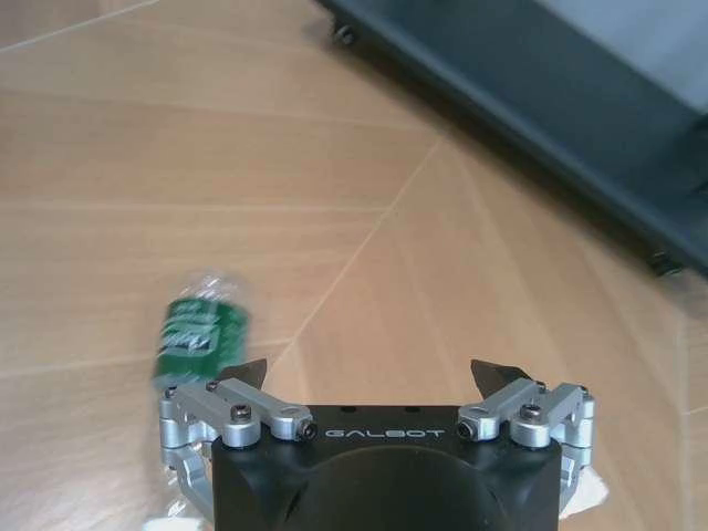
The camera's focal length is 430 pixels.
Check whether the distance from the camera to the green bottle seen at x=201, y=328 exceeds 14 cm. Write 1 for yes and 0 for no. 1
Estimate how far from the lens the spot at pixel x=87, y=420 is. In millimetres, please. Estimated at 289 mm.
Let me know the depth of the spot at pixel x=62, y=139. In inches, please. Close to 15.3 in.
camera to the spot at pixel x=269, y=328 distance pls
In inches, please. 14.5 in or so.
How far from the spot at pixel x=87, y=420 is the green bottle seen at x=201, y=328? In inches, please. It's about 4.0 in.
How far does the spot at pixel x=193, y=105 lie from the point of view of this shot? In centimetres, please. I'd estimate 46.8 cm.
